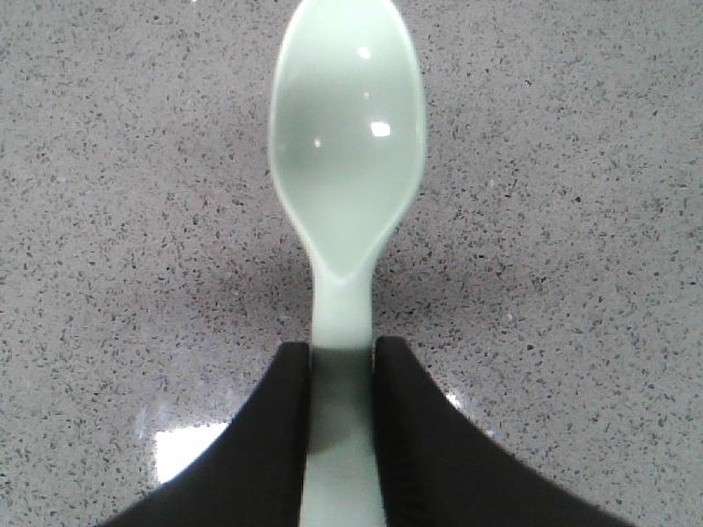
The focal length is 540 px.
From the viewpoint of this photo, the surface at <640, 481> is 0.28 metres away.
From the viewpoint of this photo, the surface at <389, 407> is 0.10 metres away.
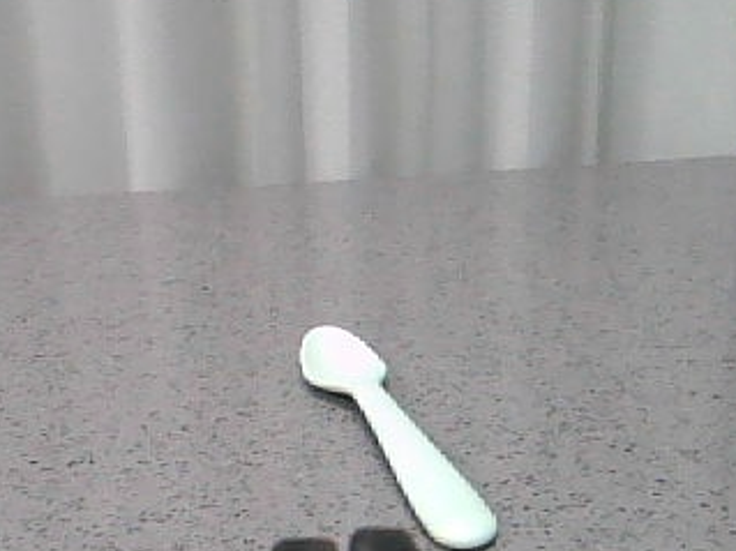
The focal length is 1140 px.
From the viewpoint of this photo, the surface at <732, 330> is 0.50 metres away.
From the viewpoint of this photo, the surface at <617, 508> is 0.36 metres away.
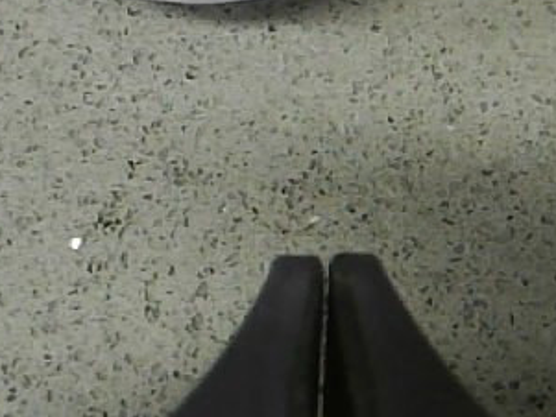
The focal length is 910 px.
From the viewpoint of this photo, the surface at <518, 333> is 0.25 metres away.
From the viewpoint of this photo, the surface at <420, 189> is 0.25 metres away.
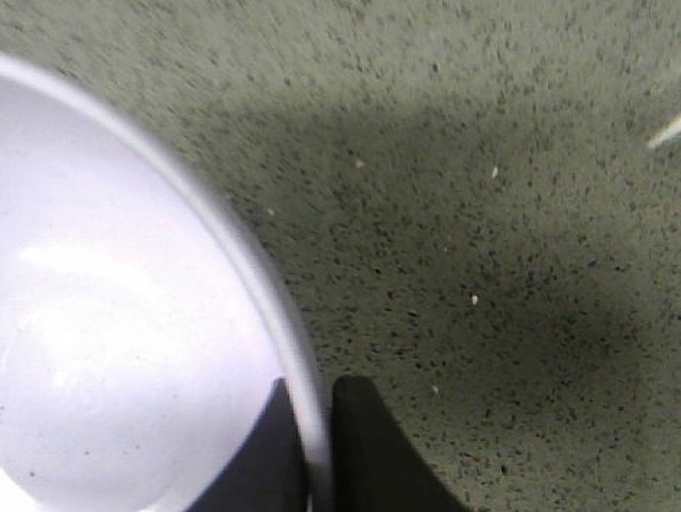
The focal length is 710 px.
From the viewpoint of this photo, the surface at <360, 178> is 0.29 metres away.
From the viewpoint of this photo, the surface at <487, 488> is 0.27 metres away.
